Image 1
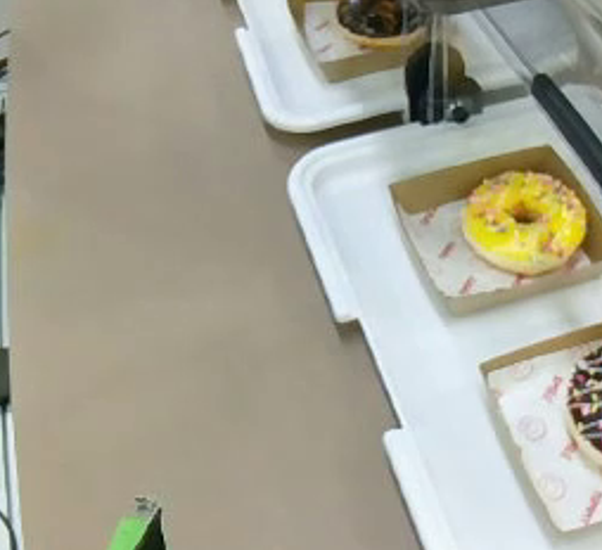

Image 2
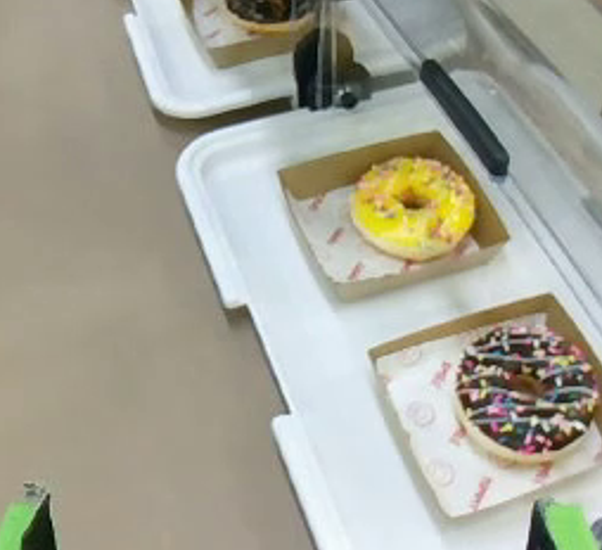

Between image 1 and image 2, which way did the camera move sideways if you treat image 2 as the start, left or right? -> left
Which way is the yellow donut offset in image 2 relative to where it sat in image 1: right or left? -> left
